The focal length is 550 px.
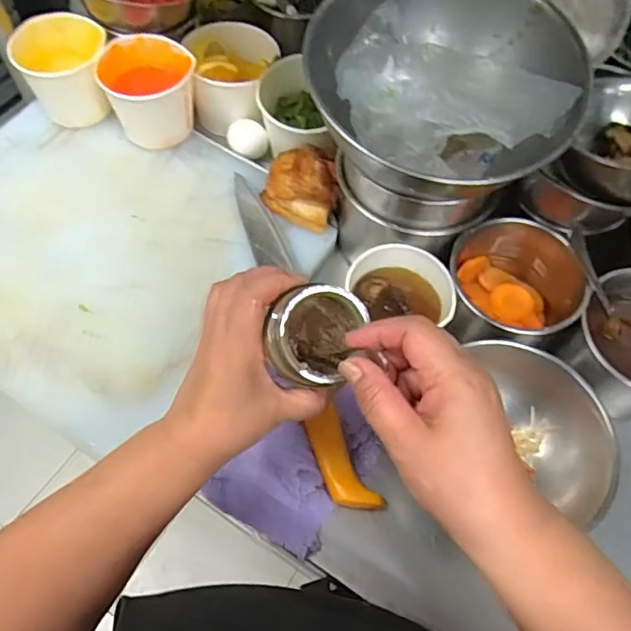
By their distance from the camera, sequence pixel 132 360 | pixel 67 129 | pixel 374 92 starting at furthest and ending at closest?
pixel 67 129 → pixel 132 360 → pixel 374 92

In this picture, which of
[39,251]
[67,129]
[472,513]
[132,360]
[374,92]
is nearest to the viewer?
[472,513]

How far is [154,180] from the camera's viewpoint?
0.604 m

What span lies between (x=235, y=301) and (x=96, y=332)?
0.227m

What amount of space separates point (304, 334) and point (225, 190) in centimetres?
28.9

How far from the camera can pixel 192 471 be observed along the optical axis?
34.4cm

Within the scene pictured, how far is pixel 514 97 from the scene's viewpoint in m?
0.423

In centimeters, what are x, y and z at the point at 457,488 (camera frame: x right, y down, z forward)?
(6.9, 8.5, 26.5)

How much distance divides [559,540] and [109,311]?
16.42 inches

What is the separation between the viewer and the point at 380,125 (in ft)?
1.442

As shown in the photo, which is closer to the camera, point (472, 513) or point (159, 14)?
point (472, 513)

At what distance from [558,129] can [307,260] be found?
0.249 meters

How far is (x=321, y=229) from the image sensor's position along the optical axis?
568mm

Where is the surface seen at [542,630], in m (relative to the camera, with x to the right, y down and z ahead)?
(0.109, 0.152, 0.259)

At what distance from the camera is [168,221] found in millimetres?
576

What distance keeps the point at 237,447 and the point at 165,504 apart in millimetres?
57

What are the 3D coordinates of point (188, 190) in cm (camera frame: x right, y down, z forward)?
(-13.8, -13.4, 59.9)

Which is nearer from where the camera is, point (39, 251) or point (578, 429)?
point (578, 429)

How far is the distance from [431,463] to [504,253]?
0.324m

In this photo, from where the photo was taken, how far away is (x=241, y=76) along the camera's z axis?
2.092 ft

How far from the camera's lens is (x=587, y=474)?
1.444 feet

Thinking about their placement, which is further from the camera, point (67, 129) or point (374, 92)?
point (67, 129)

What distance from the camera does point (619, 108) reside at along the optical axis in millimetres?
505
